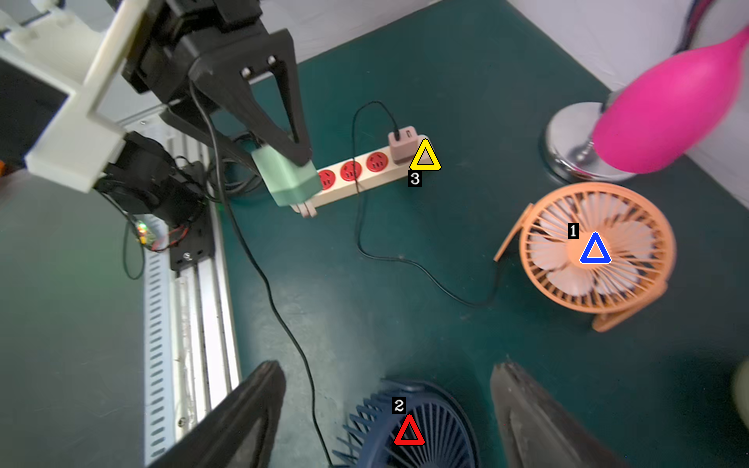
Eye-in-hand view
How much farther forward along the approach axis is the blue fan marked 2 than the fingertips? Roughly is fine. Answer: That'd be 7 centimetres.
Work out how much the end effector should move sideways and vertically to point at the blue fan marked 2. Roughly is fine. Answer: You'd go 2 centimetres to the right and 17 centimetres down.
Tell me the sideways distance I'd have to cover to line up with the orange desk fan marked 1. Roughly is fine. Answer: My estimate is 22 centimetres to the right.
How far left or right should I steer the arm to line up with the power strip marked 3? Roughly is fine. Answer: It's 7 centimetres to the right.
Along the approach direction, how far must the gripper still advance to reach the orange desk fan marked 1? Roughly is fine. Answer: 18 centimetres.
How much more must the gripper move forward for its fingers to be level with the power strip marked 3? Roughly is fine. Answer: Still 37 centimetres.
